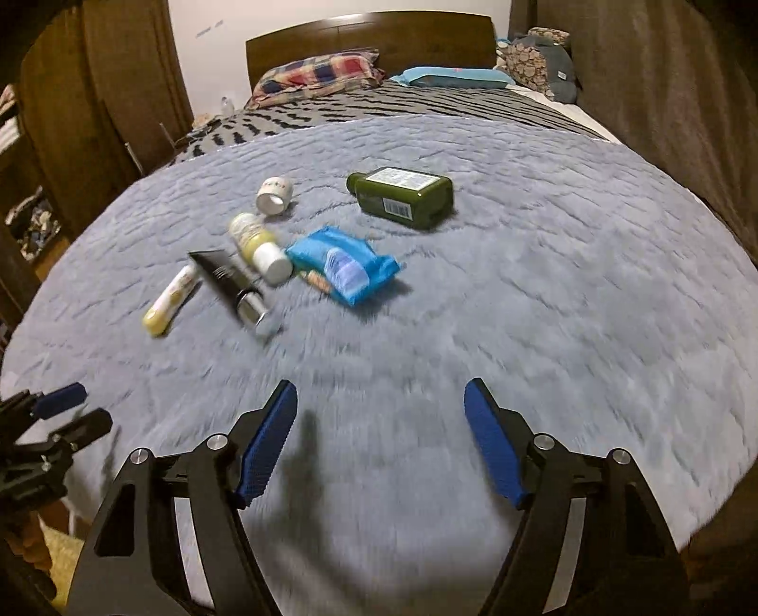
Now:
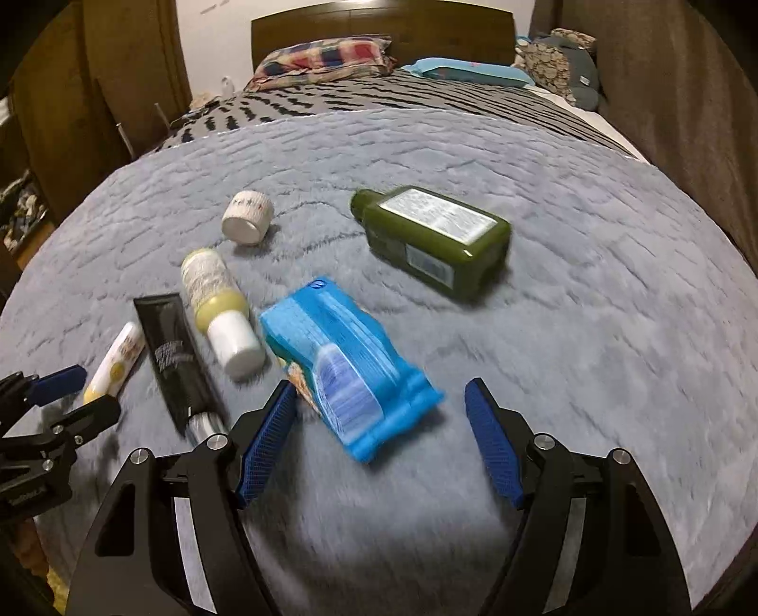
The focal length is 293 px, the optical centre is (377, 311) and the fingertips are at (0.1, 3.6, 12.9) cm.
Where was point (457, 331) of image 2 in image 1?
[417, 244]
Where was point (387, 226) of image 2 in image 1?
[370, 189]
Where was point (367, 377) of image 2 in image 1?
[358, 260]
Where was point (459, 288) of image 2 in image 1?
[417, 219]
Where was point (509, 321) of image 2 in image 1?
[452, 236]
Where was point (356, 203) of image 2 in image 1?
[349, 181]
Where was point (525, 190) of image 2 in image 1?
[481, 167]
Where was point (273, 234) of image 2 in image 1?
[293, 206]
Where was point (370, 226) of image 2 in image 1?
[359, 192]
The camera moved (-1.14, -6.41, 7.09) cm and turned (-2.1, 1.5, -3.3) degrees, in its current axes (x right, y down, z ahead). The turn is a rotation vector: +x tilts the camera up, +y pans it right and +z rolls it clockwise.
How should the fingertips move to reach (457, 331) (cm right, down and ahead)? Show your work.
In image 1: (417, 244)
Lens distortion: small
Corrected for the turn = (417, 244) rotated by (2.1, -1.5, 3.3) degrees = (414, 235)
Disparity in y = 235 - 331 = -96 px
Pixels from centre = 235 - 311 = -76 px
Depth = (focal length · move down - pixels from centre · move ahead) / disparity = (293 · (-6.41) - (-76) · 7.09) / (-96) = (-1878.13 - (-538.84)) / (-96) = -1339.29 / (-96) = 14.0 cm
Right of the camera = (x - centre x) · depth / focal length = (457 - 377) · 14.0 / 293 = 3.8 cm
Down from the camera = (y - centre y) · depth / focal length = (331 - 311) · 14.0 / 293 = 1.0 cm
From the fingertips = (right, down, depth) - fingertips = (3.8, 1.0, 14.0) - (0.1, 3.6, 12.9) = (3.7, -2.6, 1.1) cm
Between the fingers? no
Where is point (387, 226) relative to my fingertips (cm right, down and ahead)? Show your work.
In image 1: (370, 189)
Lens distortion: too large to triangulate
Depth ≈ 15.2 cm
Right of the camera ≈ 0.5 cm
Down from the camera ≈ -4.6 cm
From the fingertips = (right, down, depth) - fingertips = (0.5, -4.6, 15.2) - (0.1, 3.6, 12.9) = (0.4, -8.2, 2.3) cm
Between the fingers? no
